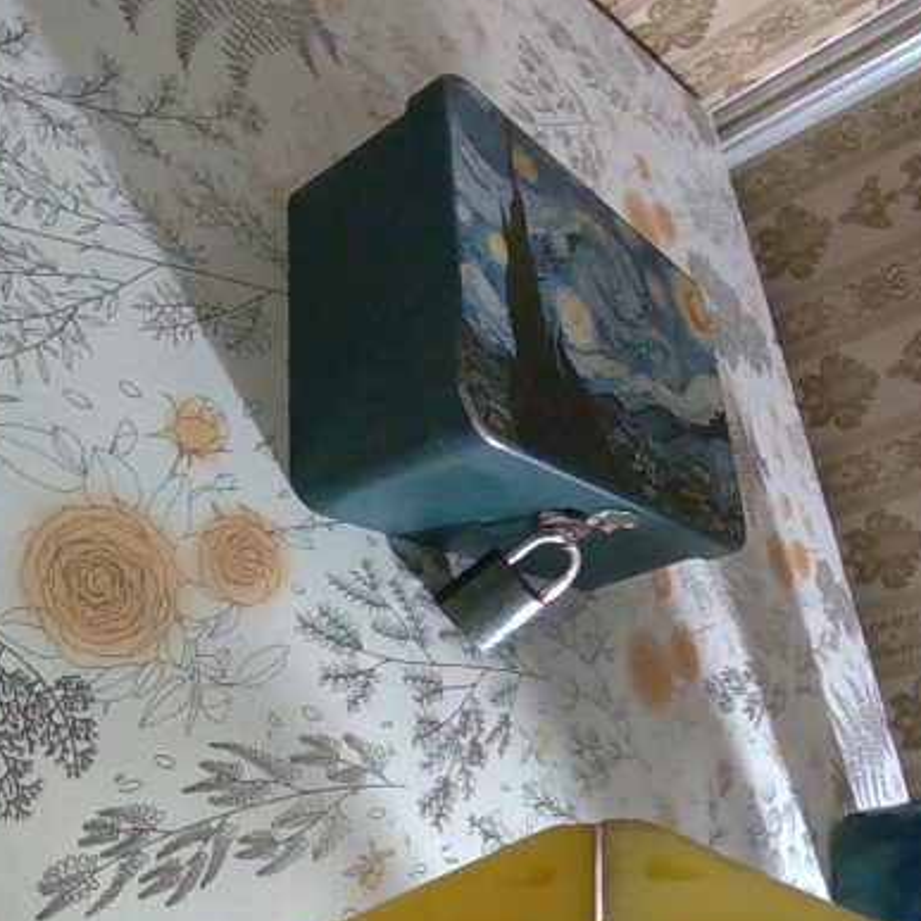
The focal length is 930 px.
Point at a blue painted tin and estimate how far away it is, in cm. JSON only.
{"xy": [508, 317], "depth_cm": 27.5}
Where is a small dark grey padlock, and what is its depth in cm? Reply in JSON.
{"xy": [508, 589], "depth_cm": 31.9}
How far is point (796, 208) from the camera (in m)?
0.820
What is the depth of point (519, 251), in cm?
29.2
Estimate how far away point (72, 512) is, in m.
0.225
